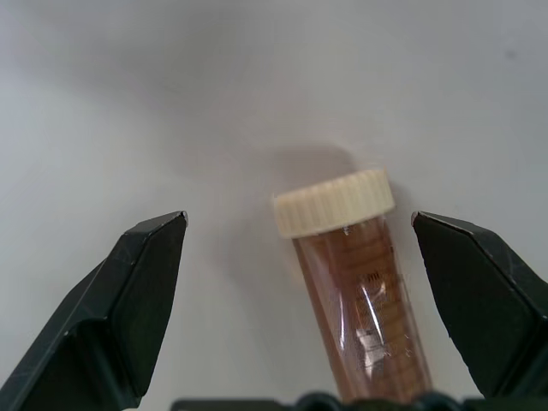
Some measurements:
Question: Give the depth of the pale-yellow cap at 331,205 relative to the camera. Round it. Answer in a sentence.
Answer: The pale-yellow cap at 331,205 has a depth from the camera of 10 cm.

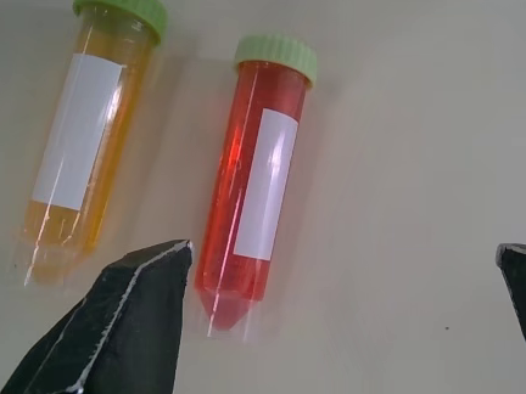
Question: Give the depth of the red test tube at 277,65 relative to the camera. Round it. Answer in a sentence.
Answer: The red test tube at 277,65 has a depth from the camera of 19 cm.

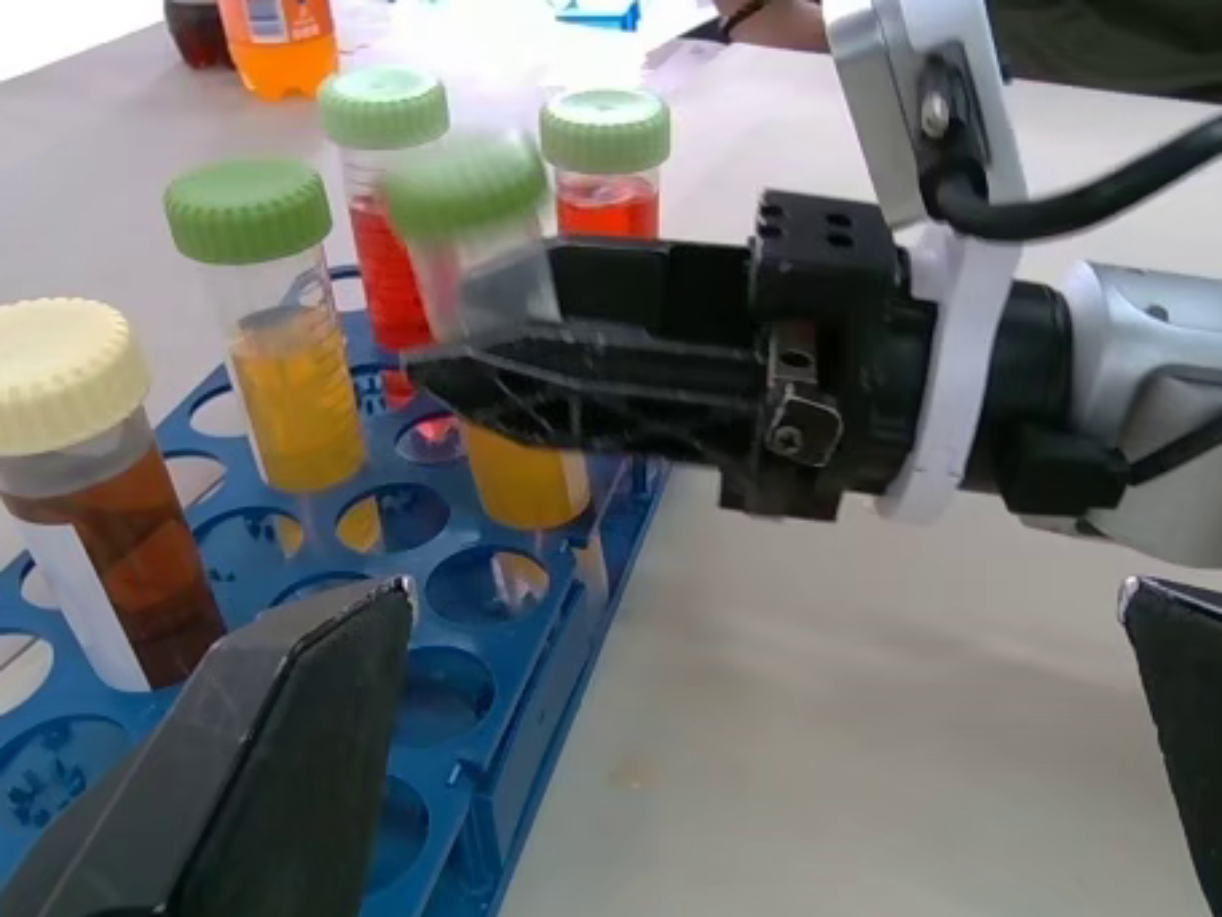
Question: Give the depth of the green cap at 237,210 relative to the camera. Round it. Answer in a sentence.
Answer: The green cap at 237,210 has a depth from the camera of 22 cm.

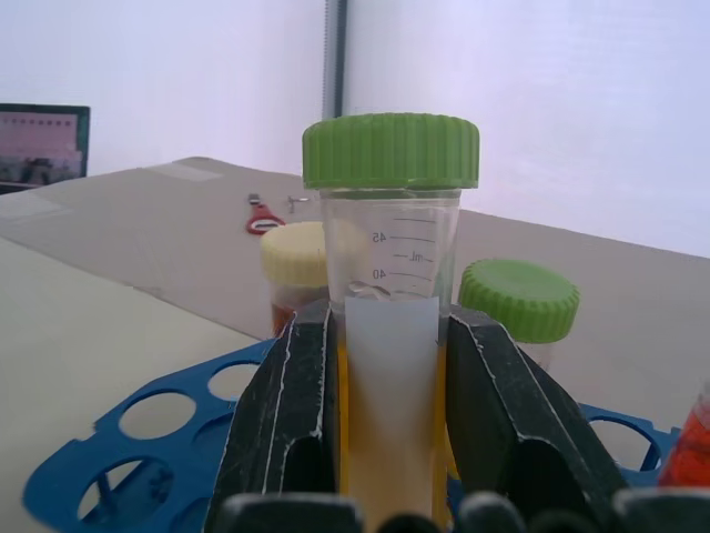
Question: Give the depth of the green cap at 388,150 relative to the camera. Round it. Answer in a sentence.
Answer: The green cap at 388,150 has a depth from the camera of 7 cm.

